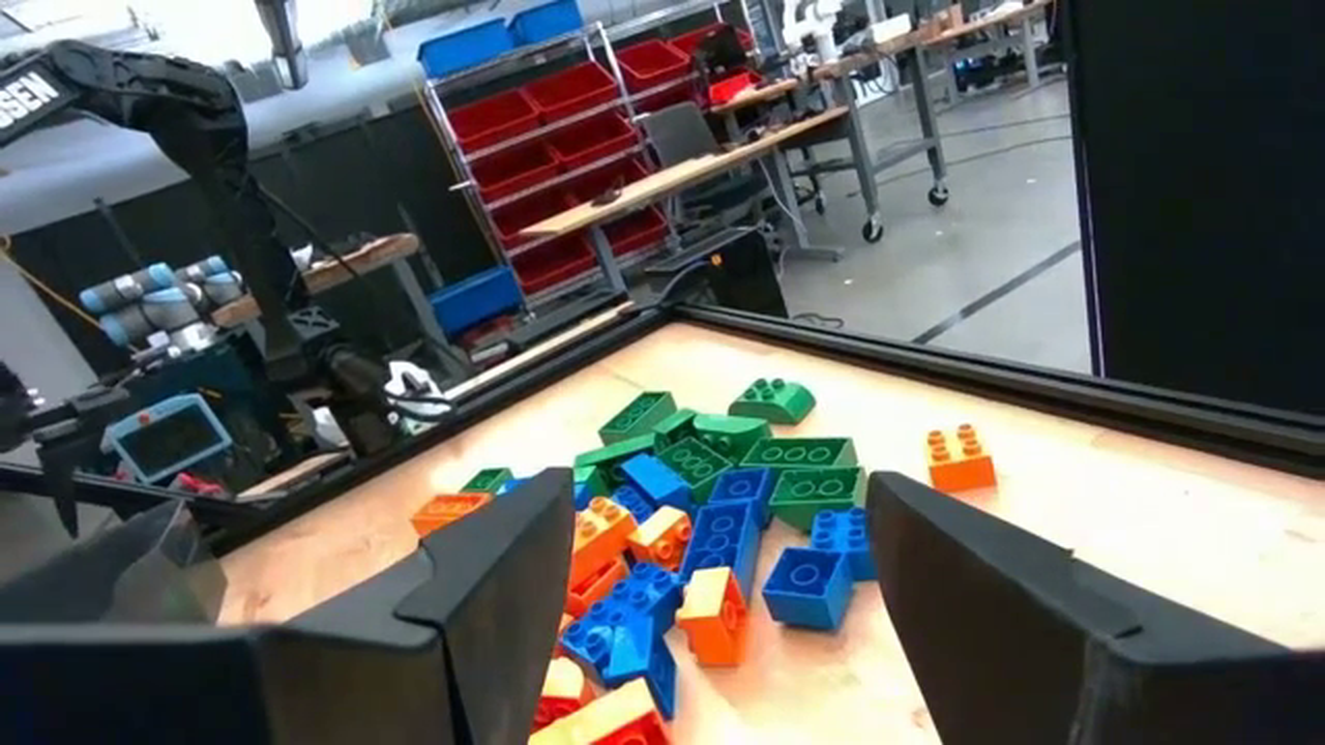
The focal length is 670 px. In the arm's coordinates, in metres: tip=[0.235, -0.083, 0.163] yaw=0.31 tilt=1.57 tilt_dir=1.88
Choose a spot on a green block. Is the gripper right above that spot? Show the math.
Green block: at (775, 400)
Going straight down, the gripper lands: below the image
Error right in the image ≈ 0.014 m
Error up in the image ≈ 0.365 m
Image right, in the arm's axes = (cos(yaw), sin(yaw)) = (cos(0.31), sin(0.31)) = (0.952, 0.305)
Image up, in the arm's axes = (-sin(yaw), cos(yaw)) = (-0.305, 0.952)
Move = error right · image right + error up · image up = 0.014 · (0.952, 0.305) + 0.365 · (-0.305, 0.952) = (-0.098, 0.352) m
New position = tip + move = (0.235, -0.083) + (-0.098, 0.352) = (0.137, 0.269) m
Distance to move = √((-0.098)² + 0.352²) = 0.365 m
Lined up (within 0.02 m)? 0.365 ≥ 0.02, so no
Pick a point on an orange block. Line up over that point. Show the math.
Orange block: at (959, 458)
Going straight down, the gripper lands: below the image
Error right in the image ≈ 0.093 m
Error up in the image ≈ 0.225 m
Image right, in the arm's axes = (cos(yaw), sin(yaw)) = (cos(0.31), sin(0.31)) = (0.952, 0.305)
Image up, in the arm's axes = (-sin(yaw), cos(yaw)) = (-0.305, 0.952)
Move = error right · image right + error up · image up = 0.093 · (0.952, 0.305) + 0.225 · (-0.305, 0.952) = (0.020, 0.243) m
New position = tip + move = (0.235, -0.083) + (0.020, 0.243) = (0.255, 0.160) m
Distance to move = √(0.020² + 0.243²) = 0.244 m
Lined up already (within 0.02 m)? 0.244 ≥ 0.02, so no
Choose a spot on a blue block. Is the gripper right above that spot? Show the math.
Blue block: at (808, 588)
Going straight down, the gripper lands: below the image
Error right in the image ≈ -0.003 m
Error up in the image ≈ 0.160 m
Image right, in the arm's axes = (cos(yaw), sin(yaw)) = (cos(0.31), sin(0.31)) = (0.952, 0.305)
Image up, in the arm's axes = (-sin(yaw), cos(yaw)) = (-0.305, 0.952)
Move = error right · image right + error up · image up = -0.003 · (0.952, 0.305) + 0.160 · (-0.305, 0.952) = (-0.052, 0.151) m
New position = tip + move = (0.235, -0.083) + (-0.052, 0.151) = (0.183, 0.068) m
Distance to move = √((-0.052)² + 0.151²) = 0.160 m
Lined up (within 0.02 m)? 0.160 ≥ 0.02, so no
